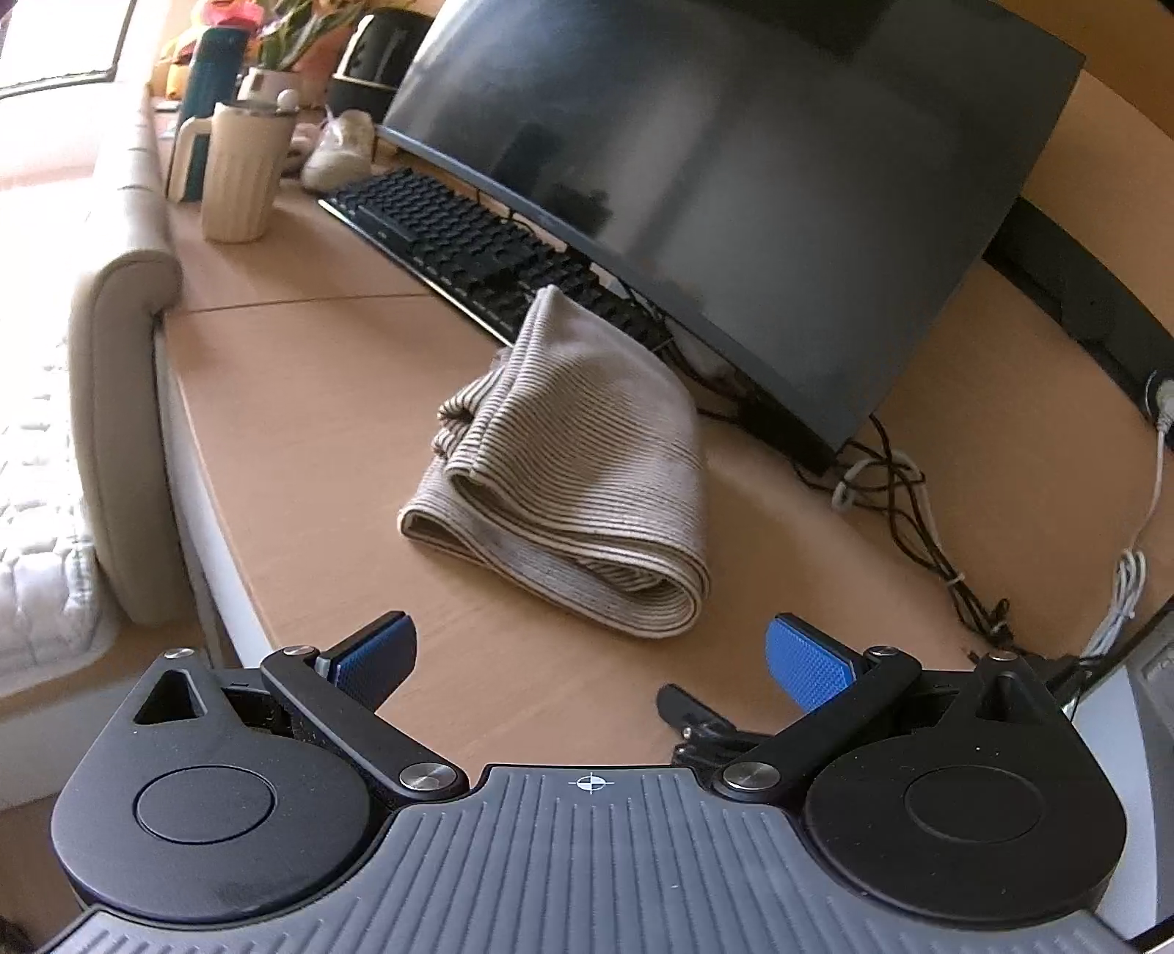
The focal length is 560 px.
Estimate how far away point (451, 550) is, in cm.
28.2
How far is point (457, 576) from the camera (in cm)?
27.2
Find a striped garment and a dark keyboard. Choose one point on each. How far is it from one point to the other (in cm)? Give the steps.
Striped garment: pixel (564, 478), depth ≈ 28.5 cm
Dark keyboard: pixel (486, 263), depth ≈ 49.3 cm
Difference across the image ≈ 22.6 cm
Depth difference = 49.3 - 28.5 = 20.8 cm
Total distance = sqrt(difference across the image^2 + depth difference^2) = sqrt(22.6^2 + 20.8^2) = 30.7 cm
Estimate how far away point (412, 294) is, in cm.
47.7
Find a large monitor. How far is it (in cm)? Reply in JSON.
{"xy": [797, 173], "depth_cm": 34.6}
